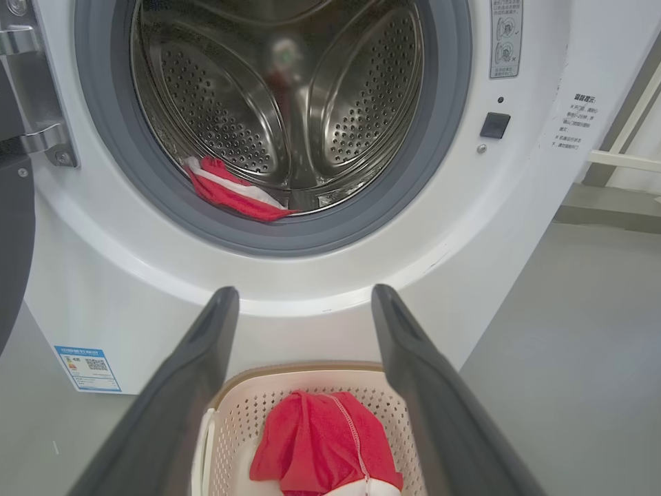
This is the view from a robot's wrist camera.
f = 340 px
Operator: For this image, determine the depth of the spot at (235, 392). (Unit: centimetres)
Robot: It's roughly 41.9 cm from the lens.
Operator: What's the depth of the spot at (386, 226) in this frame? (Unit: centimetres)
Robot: Close to 38.0 cm.
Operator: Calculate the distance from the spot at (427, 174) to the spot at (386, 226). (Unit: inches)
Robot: Straight line: 2.7 in.
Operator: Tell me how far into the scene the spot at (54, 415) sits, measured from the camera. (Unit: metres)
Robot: Looks like 0.469 m.
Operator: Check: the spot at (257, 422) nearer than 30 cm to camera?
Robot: no
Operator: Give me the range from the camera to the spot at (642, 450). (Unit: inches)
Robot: The spot at (642, 450) sits about 22.6 in away.
